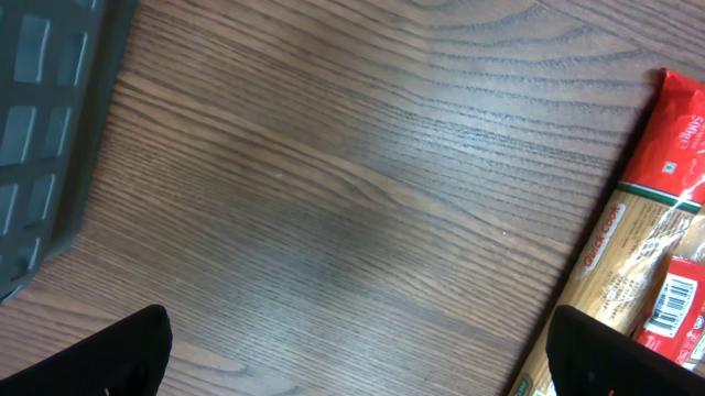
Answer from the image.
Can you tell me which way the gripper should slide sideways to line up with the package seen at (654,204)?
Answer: right
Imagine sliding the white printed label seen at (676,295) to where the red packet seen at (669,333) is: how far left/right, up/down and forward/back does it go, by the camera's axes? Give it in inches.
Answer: 0.1 inches left, 0.8 inches down, 0.1 inches forward
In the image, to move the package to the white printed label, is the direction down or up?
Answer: down
